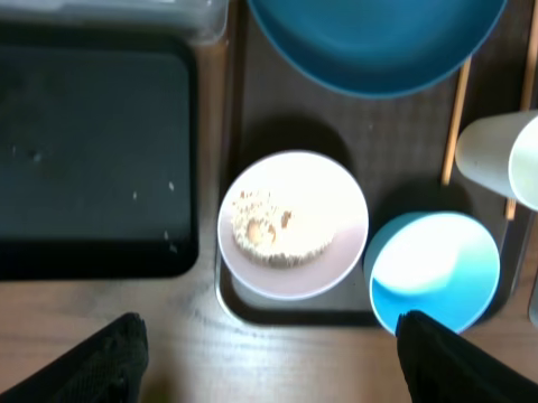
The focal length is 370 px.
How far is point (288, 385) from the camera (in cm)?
37.5
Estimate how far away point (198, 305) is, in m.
0.34
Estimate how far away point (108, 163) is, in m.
0.30
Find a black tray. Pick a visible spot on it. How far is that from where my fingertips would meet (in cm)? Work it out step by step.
Where the fingertips would meet: at (265, 331), depth ≈ 9.5 cm
Black tray: at (54, 108), depth ≈ 28.7 cm
Forward = object depth − fingertip depth = 28.7 − 9.5 = 19.2 cm
Right of the fingertips ≈ -17.0 cm
Down from the fingertips ≈ -10.9 cm
Total distance = √(forward² + right² + down²) = √(19.2² + (-17.0)² + (-10.9)²) = 27.9 cm
